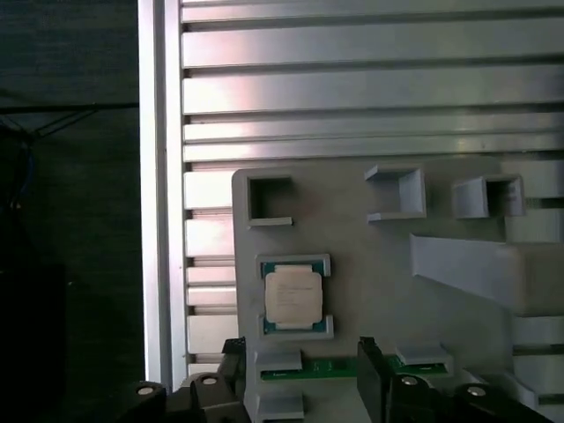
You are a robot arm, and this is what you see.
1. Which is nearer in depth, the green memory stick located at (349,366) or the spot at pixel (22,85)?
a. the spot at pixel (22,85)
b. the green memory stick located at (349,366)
b
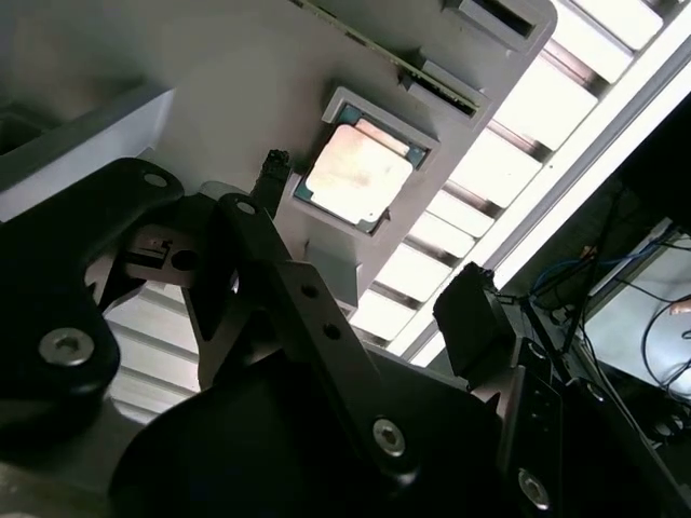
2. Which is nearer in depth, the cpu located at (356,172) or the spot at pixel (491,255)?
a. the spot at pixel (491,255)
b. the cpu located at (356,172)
b
